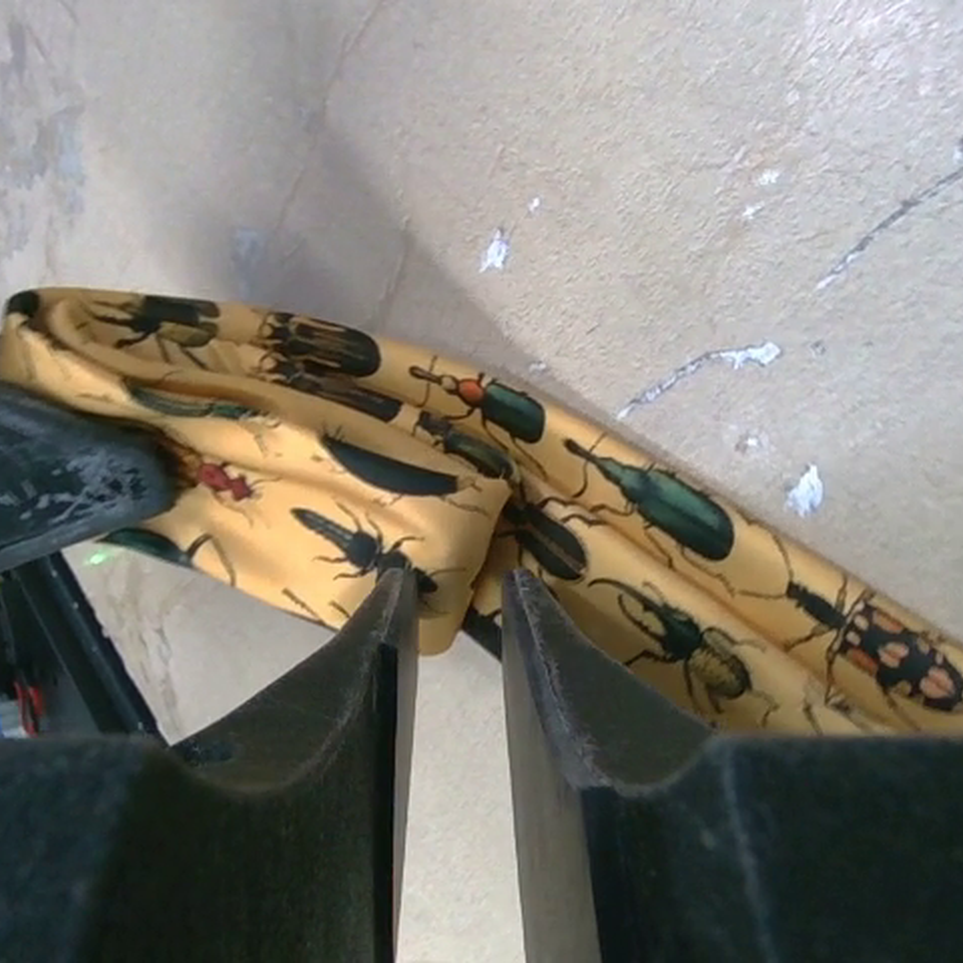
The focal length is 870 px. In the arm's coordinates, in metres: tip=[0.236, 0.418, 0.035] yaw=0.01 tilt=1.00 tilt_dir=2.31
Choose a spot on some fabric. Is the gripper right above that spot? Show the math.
Fabric: pixel (372, 460)
Where the gripper would land: (458, 585)
Offset right in the picture ≈ -0.010 m
Offset up in the picture ≈ 0.021 m
Picture right, in the arm's axes = (cos(yaw), sin(yaw)) = (cos(0.01), sin(0.01)) = (1.000, 0.010)
Picture up, in the arm's axes = (-sin(yaw), cos(yaw)) = (-0.010, 1.000)
Move = offset right × picture right + offset up × picture up = -0.010 × (1.000, 0.010) + 0.021 × (-0.010, 1.000) = (-0.010, 0.021) m
Goal = tip + move = (0.236, 0.418) + (-0.010, 0.021) = (0.226, 0.439) m
Distance to move = √((-0.010)² + 0.021²) = 0.023 m
Lined up (within 0.02 m)? 0.023 ≥ 0.02, so no
